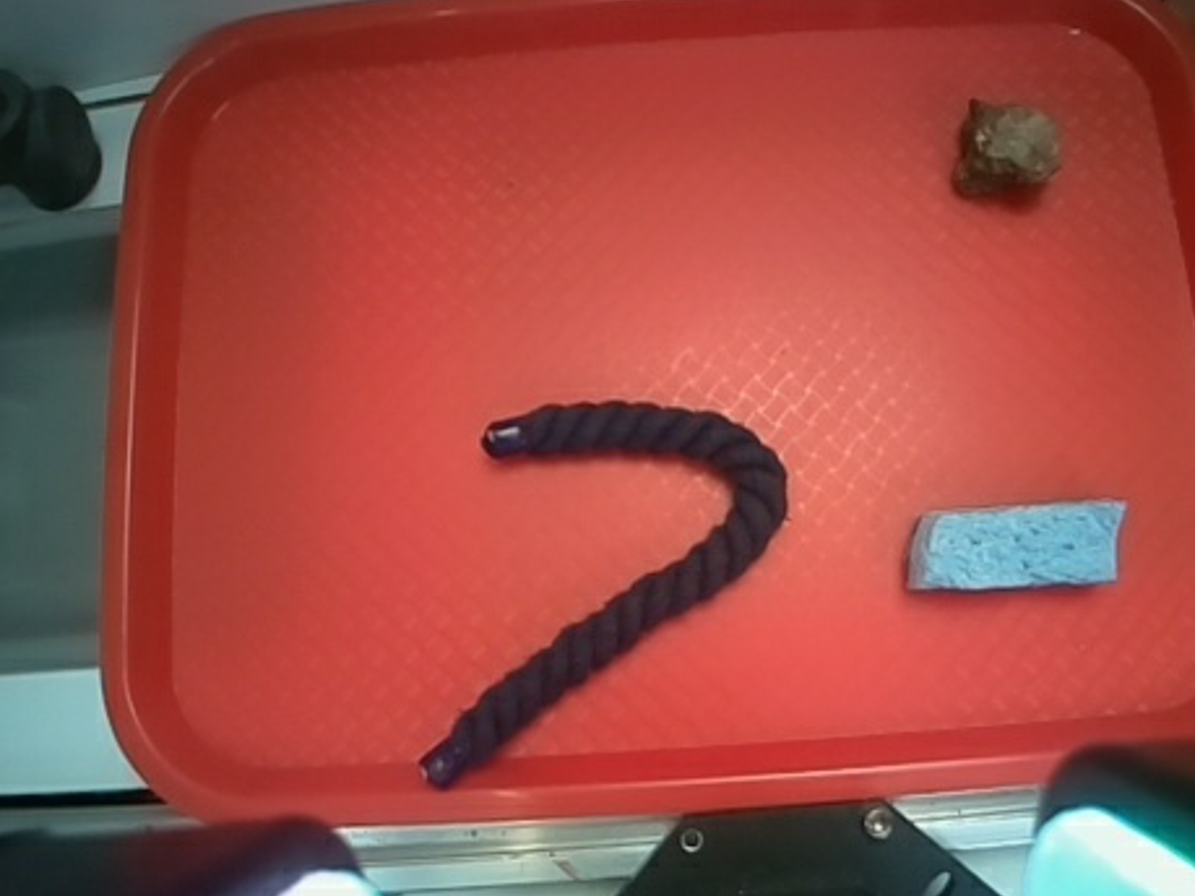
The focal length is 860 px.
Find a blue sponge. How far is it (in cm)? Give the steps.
Pixel: (1019, 550)
Opposite edges: (907, 555), (1118, 542)
Size in the image = √((1118 − 907)² + (555 − 542)²) = 211 px
True size ≈ 7.1 cm
Depth = focal length × true size ÷ size in the image = 860 × 7.1 ÷ 211 = 28.9 cm
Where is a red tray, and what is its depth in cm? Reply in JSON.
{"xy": [686, 123], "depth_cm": 31.6}
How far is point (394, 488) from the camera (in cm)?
30.0
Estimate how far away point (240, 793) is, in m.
0.280
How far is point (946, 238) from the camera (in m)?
0.312
